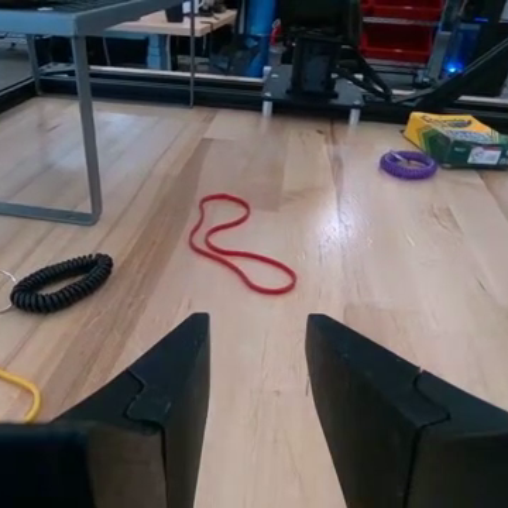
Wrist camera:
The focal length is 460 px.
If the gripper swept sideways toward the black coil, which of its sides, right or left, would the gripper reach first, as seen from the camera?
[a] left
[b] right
b

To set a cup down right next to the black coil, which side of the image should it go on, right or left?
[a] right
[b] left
b

